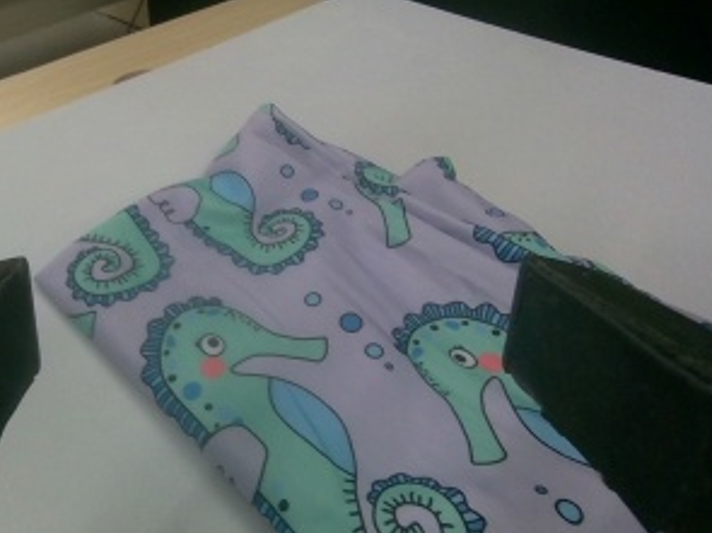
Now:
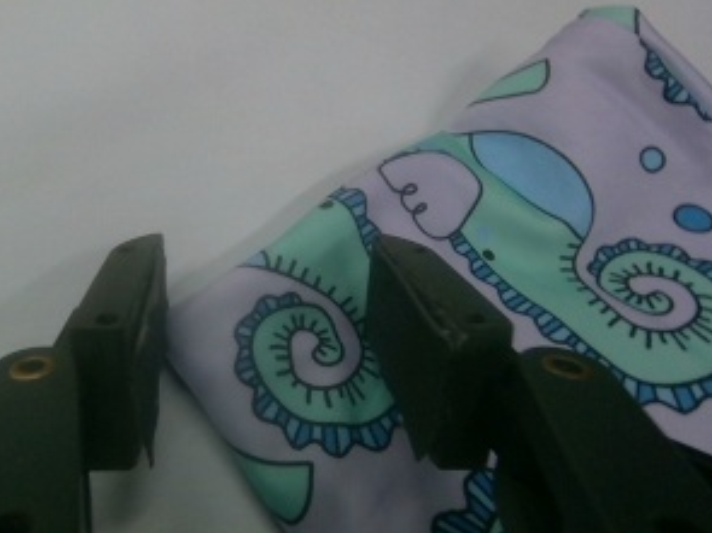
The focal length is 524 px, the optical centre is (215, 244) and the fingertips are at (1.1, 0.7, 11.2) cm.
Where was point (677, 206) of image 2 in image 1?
[303, 190]
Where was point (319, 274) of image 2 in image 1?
[110, 237]
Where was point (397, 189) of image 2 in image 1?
[157, 203]
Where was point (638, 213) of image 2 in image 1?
[283, 197]
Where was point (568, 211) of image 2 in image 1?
[246, 201]
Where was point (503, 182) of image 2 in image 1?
[217, 194]
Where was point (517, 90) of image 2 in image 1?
[227, 150]
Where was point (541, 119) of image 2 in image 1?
[235, 161]
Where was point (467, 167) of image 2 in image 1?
[195, 190]
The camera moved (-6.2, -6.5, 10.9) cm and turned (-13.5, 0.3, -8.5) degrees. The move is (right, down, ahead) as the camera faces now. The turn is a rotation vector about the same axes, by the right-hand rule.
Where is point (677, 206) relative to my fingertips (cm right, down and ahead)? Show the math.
Same point in image 1: (303, 190)
Lens distortion: small
With the camera's turn undone = (303, 190) rotated by (13.5, -0.3, 8.5) degrees = (321, 75)
Shift in x = 321 - 677 = -356 px
Pixels from centre = 321 - 215 = 106 px
Depth = (focal length * move right - pixels from centre * move ahead) / shift = (524 * (-6.2) - 106 * 10.9) / (-356) = (-3248.8 - 1155.4) / (-356) = -4404.2 / (-356) = 12.4 cm
Right of the camera ~ 11.1 cm
Down from the camera ~ -0.9 cm
From the fingertips = (right, down, depth) - fingertips = (11.1, -0.9, 12.4) - (1.1, 0.7, 11.2) = (10.0, -1.6, 1.2) cm
Between the fingers? no
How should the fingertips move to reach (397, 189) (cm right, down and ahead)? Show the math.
Same point in image 1: (157, 203)
Lens distortion: small
With the camera's turn undone = (157, 203) rotated by (13.5, -0.3, 8.5) degrees = (168, 65)
Shift in x = 168 - 397 = -229 px
Pixels from centre = 168 - 215 = -47 px
Depth = (focal length * move right - pixels from centre * move ahead) / shift = (524 * (-6.2) - (-47) * 10.9) / (-229) = (-3248.8 - (-512.3)) / (-229) = -2736.5 / (-229) = 11.9 cm
Right of the camera = (x - centre x) * depth / focal length = (397 - 215) * 11.9 / 524 = 4.1 cm
Down from the camera = (y - centre y) * depth / focal length = (189 - 244) * 11.9 / 524 = -1.2 cm
From the fingertips = (right, down, depth) - fingertips = (4.1, -1.2, 11.9) - (1.1, 0.7, 11.2) = (3.0, -1.9, 0.7) cm
Between the fingers? maybe
